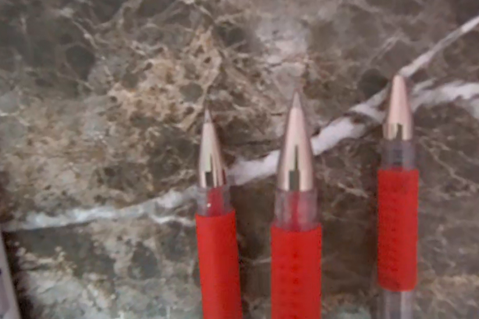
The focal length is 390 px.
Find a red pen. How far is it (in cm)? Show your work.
Location: (295, 229)
Edges: (271, 290), (320, 290)
Span in the image = 320 - 271 = 49 px
Actual span ≈ 1.1 cm
Distance from the camera = focal length * actual span / span in the image = 390 * 1.1 / 49 = 8.8 cm
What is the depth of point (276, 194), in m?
0.09
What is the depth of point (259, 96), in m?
0.11
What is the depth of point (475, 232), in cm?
10.9
